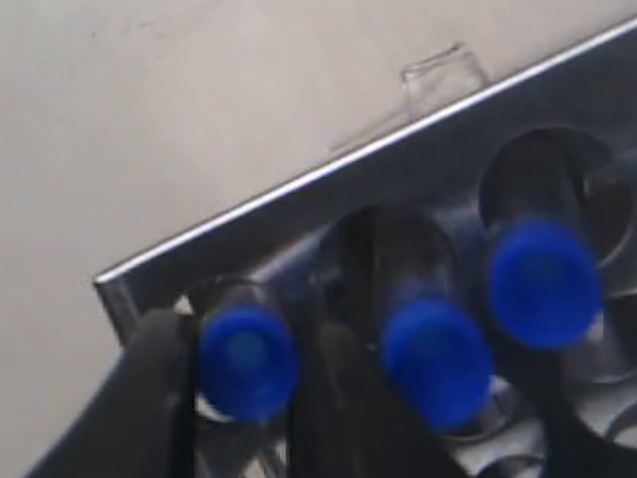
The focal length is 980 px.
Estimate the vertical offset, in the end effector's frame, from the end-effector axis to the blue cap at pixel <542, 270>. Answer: 2.1 centimetres up
